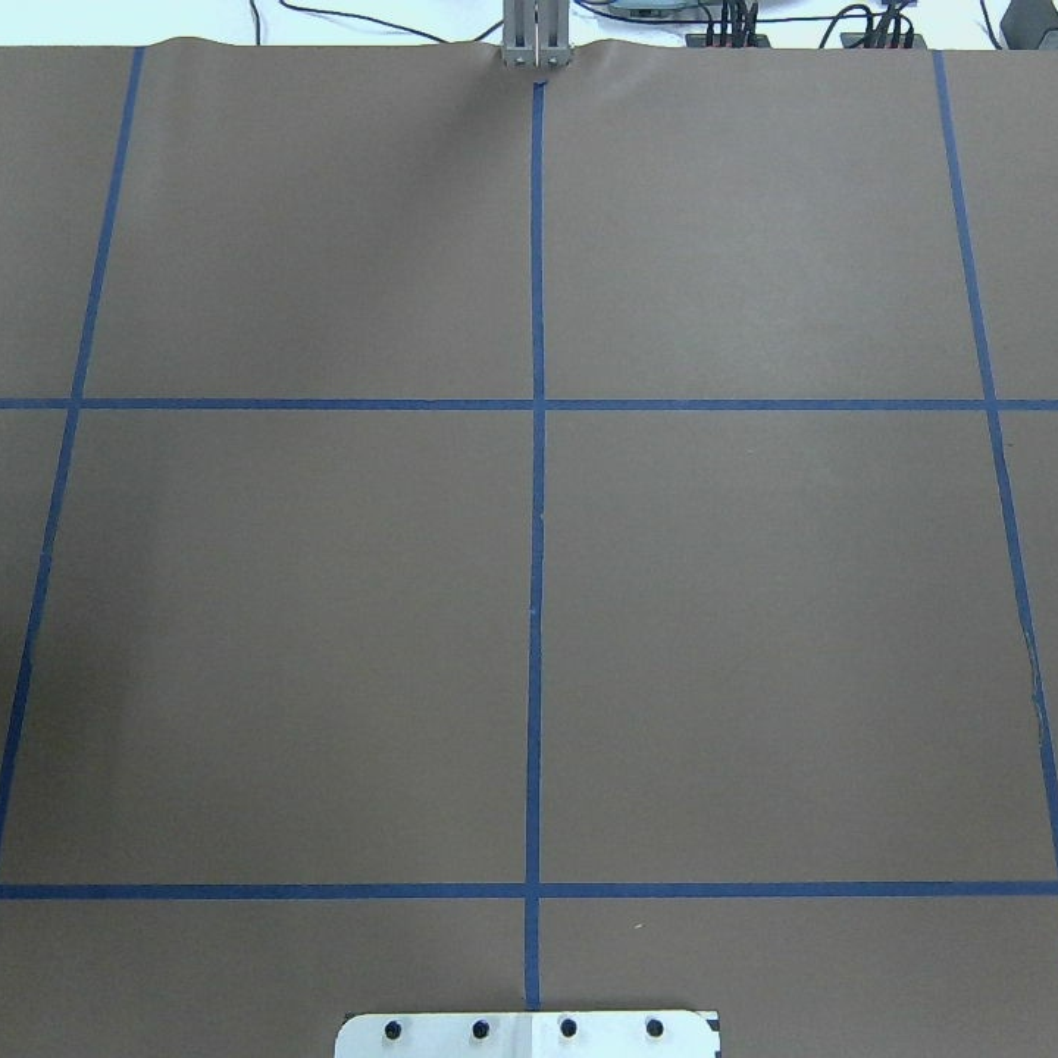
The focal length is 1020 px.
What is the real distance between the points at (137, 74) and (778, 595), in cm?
81.1
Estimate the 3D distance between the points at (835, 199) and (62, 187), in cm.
74.3
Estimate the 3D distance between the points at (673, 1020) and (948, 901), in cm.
22.5
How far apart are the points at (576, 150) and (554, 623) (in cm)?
47.9
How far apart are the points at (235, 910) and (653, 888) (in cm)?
30.9
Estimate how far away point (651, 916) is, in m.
0.754
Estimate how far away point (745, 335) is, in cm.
93.0
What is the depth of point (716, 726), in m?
0.801
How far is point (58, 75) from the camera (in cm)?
102.4
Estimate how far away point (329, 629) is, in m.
0.826
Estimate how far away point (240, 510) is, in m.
0.862
